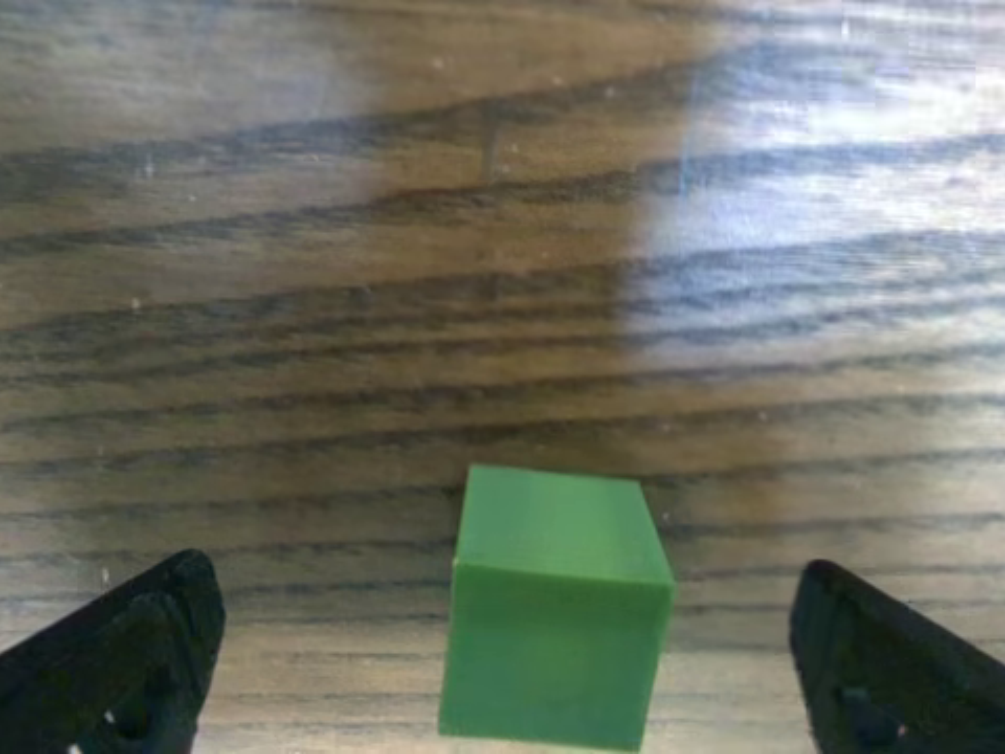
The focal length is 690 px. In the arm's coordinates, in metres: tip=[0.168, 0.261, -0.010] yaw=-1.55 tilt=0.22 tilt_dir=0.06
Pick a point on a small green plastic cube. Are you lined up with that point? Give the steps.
Small green plastic cube: pixel (553, 597)
Going straight down, the gripper lands at: (505, 594)
Offset right in the picture ≈ 0.006 m
Offset up in the picture ≈ 0.011 m
Picture right, in the arm's axes = (cos(yaw), sin(yaw)) = (cos(-1.55), sin(-1.55)) = (0.021, -1.000)
Picture up, in the arm's axes = (-sin(yaw), cos(yaw)) = (1.000, 0.021)
Move = offset right × picture right + offset up × picture up = 0.006 × (0.021, -1.000) + 0.011 × (1.000, 0.021) = (0.011, -0.006) m
Goal = tip + move = (0.168, 0.261) + (0.011, -0.006) = (0.179, 0.255) m
Distance to move = √(0.011² + (-0.006)²) = 0.013 m
Lined up (within 0.02 m)? 0.013 < 0.02, so yes
